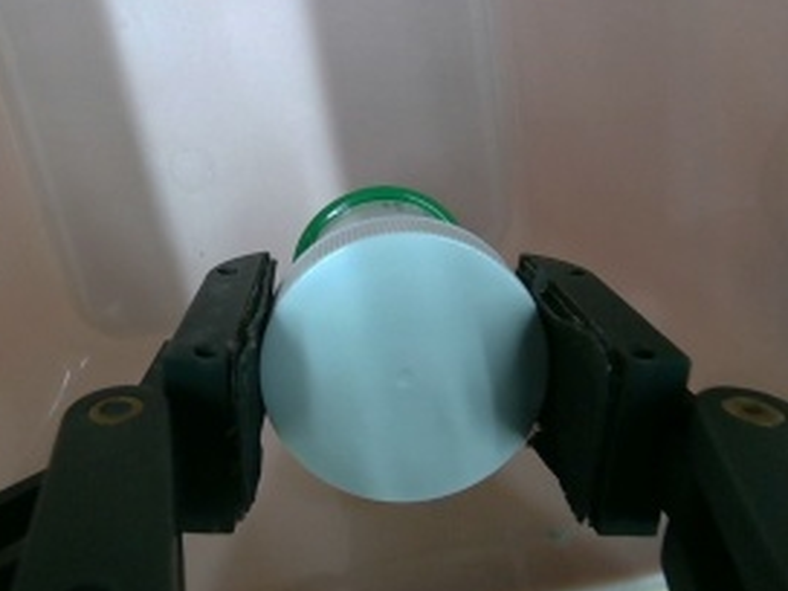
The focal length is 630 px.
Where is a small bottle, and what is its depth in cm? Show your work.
Location: (404, 349)
Endpoints: (344, 490), (463, 229)
Span in the image = sqrt((463 - 344)^2 + (490 - 229)^2) = 287 px
Real span ≈ 3.9 cm
Depth = focal length * real span / span in the image = 630 * 3.9 / 287 = 8.6 cm
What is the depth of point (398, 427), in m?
0.082
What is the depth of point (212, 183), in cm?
19.0
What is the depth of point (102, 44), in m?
0.177
